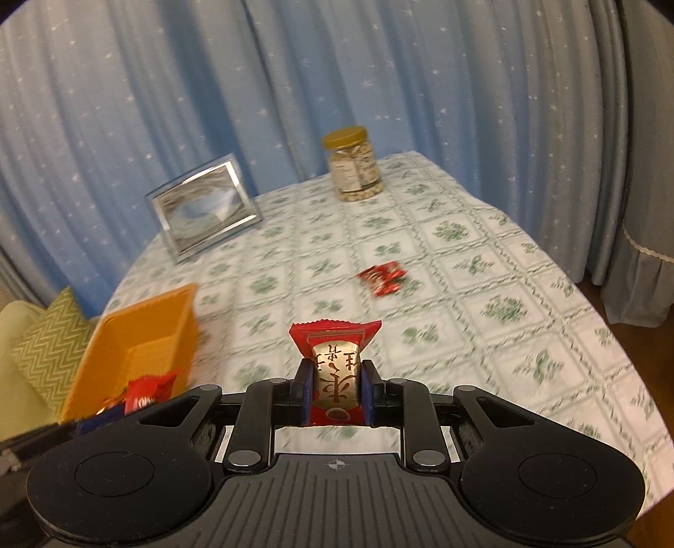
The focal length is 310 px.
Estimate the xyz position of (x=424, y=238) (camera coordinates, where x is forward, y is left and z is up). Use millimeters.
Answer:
(464, -134, 82)

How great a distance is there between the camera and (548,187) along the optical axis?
0.997 metres

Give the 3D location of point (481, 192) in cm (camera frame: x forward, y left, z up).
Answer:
(97.5, -50.4, 34.7)

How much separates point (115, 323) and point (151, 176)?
0.579 meters

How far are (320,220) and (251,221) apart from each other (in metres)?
0.165

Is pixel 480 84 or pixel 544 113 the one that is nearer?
pixel 480 84

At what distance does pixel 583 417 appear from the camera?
198 mm

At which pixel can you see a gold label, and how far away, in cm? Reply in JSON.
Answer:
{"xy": [335, 361], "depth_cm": 13.3}

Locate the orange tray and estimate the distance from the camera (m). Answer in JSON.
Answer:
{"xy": [138, 333], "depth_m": 0.453}

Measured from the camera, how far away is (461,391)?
0.284 feet

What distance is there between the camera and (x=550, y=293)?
313mm

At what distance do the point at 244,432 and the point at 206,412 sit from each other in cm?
1.5

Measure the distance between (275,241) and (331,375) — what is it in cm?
49.7

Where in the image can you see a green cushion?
[46,337]

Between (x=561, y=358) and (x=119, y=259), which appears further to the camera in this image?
(x=119, y=259)

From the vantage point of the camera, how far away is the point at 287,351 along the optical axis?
14.71 inches

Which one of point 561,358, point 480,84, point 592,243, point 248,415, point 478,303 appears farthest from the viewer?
point 592,243

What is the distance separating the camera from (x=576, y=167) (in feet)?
2.880

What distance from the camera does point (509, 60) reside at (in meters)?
0.635

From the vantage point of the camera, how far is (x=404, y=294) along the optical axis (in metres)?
0.391
